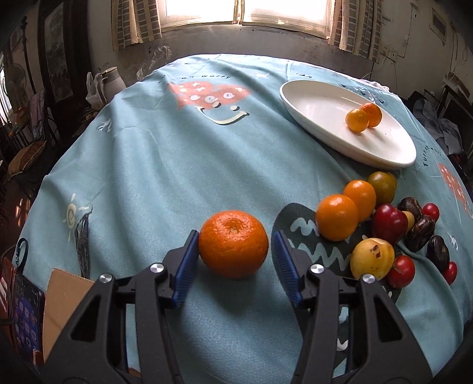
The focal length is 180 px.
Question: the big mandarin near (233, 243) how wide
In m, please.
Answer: 0.043

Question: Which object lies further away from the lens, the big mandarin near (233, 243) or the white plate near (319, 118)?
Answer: white plate

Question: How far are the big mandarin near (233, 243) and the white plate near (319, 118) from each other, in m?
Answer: 0.249

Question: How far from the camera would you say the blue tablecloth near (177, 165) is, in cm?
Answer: 17.9

